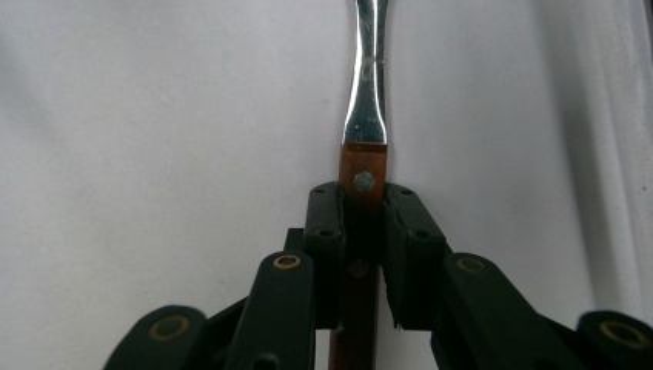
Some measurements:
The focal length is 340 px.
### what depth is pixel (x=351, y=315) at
approx. 3.5 inches

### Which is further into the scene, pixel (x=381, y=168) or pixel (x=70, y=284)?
pixel (x=70, y=284)

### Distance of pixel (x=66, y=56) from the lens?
approx. 3.7 inches

